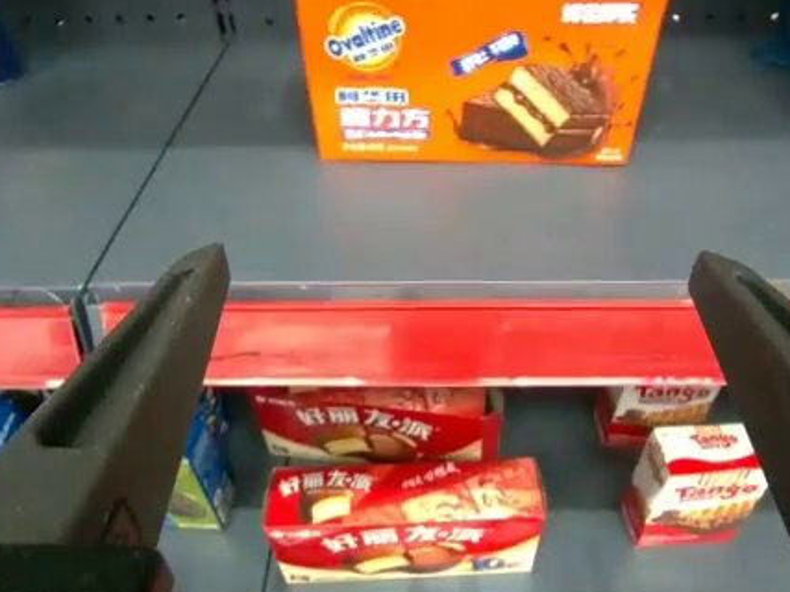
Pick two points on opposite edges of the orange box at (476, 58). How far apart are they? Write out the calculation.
Real size ≈ 18.6 cm
Endpoints: (304, 58), (652, 58)
Apparent size = 652 - 304 = 348 px
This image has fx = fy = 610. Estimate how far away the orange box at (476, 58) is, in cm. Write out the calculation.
Distance = focal length × real size / apparent size = 610 × 18.6 / 348 = 32.6 cm
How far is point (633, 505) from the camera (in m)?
0.573
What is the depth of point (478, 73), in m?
0.331
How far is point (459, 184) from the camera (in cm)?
33.9
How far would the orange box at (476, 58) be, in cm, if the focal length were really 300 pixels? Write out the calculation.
Distance = focal length × real size / apparent size = 300 × 18.6 / 348 = 16.0 cm
